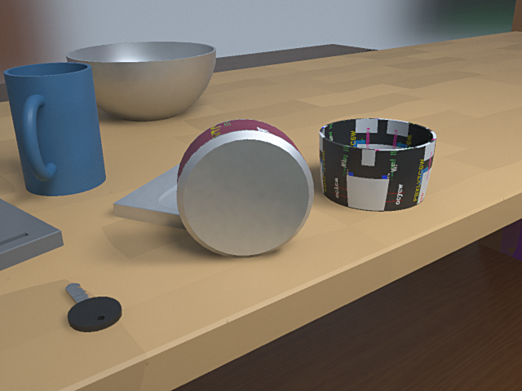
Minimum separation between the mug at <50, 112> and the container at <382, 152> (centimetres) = 18.8
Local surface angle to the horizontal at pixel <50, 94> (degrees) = 90
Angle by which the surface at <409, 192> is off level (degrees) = 84
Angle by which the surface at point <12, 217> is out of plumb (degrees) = 90
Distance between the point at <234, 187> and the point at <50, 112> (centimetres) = 18.8
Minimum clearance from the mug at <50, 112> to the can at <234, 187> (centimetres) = 12.3
